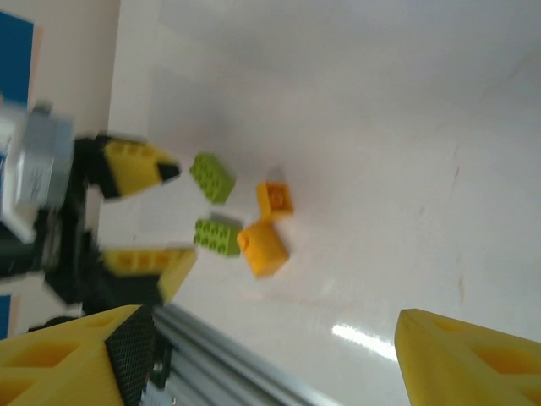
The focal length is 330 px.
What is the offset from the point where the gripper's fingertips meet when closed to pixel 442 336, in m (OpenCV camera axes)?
(0.037, -0.004, -0.022)

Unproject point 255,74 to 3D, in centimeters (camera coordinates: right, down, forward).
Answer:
(-1.5, -14.2, 36.5)

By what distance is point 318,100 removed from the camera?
303 mm

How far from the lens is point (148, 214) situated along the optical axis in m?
0.529

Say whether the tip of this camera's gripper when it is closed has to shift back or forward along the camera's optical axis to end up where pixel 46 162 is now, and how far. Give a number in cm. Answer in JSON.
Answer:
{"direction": "forward", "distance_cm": 7.8}

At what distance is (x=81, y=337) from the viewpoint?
7.1 centimetres

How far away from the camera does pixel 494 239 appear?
0.663ft

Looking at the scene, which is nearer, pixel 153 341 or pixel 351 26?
pixel 153 341

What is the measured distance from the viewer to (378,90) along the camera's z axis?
261 mm

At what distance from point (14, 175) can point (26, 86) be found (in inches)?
24.55

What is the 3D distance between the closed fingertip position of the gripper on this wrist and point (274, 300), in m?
0.242

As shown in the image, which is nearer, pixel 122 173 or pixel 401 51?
pixel 401 51

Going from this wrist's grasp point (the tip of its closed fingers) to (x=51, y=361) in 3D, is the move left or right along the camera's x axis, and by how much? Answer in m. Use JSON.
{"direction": "left", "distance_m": 0.048}

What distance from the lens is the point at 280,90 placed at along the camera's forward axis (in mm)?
338

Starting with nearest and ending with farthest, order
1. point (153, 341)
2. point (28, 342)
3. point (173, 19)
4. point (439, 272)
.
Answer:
1. point (28, 342)
2. point (153, 341)
3. point (439, 272)
4. point (173, 19)

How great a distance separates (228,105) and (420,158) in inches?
9.46

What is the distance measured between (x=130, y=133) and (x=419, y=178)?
520mm

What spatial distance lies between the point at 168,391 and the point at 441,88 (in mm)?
487

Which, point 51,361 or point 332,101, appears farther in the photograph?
point 332,101

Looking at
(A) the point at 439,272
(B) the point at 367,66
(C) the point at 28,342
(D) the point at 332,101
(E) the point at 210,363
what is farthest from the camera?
(E) the point at 210,363

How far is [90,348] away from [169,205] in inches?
16.97

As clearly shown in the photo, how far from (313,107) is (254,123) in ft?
0.260

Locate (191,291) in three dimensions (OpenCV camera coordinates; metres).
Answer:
(-0.101, 0.115, 0.432)

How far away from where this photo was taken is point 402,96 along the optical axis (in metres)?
0.247

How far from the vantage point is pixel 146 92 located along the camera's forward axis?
1.839 feet

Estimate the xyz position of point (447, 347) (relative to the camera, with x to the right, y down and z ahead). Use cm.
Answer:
(3.7, 3.0, 6.8)

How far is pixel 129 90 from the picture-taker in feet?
2.006
